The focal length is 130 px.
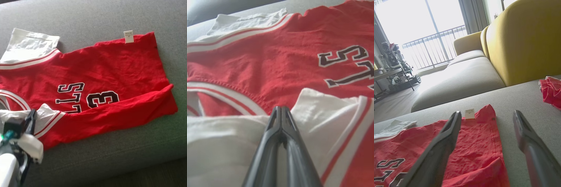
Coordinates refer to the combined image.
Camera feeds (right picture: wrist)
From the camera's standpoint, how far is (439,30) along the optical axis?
3844mm

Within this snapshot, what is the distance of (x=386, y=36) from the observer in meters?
3.856

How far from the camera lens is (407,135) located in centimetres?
35.0

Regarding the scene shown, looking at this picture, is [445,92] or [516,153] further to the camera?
[445,92]

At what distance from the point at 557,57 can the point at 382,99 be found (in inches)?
119.25

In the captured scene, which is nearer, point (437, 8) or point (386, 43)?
point (386, 43)

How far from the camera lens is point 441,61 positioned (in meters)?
4.159

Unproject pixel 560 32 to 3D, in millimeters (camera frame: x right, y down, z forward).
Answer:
(396, -266, 517)

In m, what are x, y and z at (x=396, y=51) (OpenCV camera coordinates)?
(-1.480, -0.890, 2.985)

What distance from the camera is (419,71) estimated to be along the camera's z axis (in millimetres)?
4191

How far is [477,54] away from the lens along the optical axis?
1.910 m

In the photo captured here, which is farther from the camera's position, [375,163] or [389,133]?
[389,133]

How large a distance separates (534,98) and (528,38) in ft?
1.094

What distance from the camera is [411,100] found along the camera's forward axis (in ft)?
6.985

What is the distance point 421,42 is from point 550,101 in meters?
4.272

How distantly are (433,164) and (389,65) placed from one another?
10.883ft

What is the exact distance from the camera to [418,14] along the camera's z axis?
3734 mm
